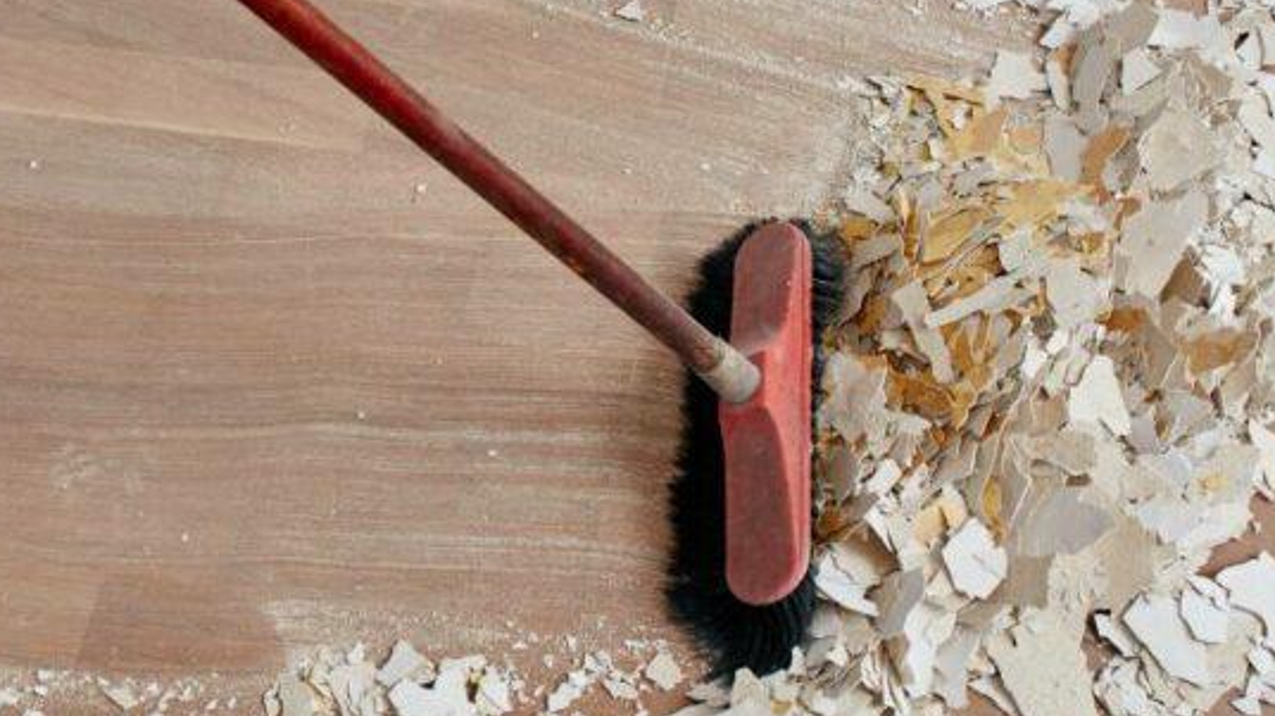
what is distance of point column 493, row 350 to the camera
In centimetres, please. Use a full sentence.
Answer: Seen from the camera, point column 493, row 350 lies at a depth of 192.2 centimetres.
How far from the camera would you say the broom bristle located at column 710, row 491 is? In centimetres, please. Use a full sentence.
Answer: The broom bristle located at column 710, row 491 lies at roughly 183.6 centimetres from the camera.
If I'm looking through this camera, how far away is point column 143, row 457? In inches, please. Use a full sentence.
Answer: Measured from the camera, point column 143, row 457 is 74.4 inches away.
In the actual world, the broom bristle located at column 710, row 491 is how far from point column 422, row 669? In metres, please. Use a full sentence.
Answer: The direct distance between the broom bristle located at column 710, row 491 and point column 422, row 669 works out to 0.225 metres.
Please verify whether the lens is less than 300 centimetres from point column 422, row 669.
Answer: yep
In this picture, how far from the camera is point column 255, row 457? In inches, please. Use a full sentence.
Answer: Along the camera's viewing axis, point column 255, row 457 is 74.4 inches out.
